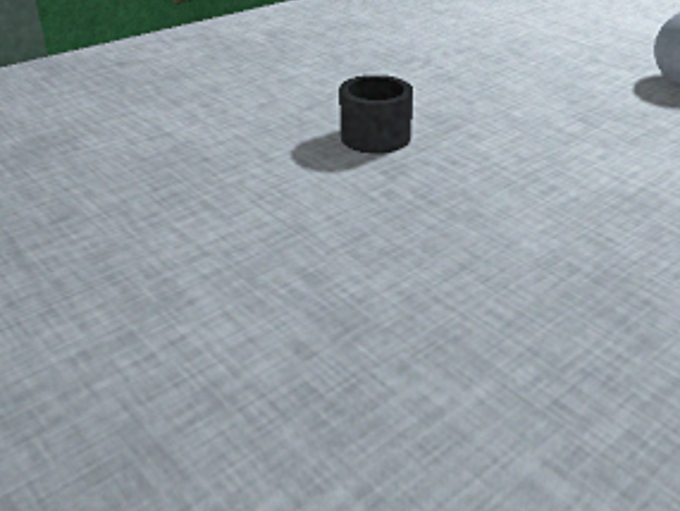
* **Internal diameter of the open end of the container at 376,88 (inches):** 1.1
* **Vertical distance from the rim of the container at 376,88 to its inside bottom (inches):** 0.9
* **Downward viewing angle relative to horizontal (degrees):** 35
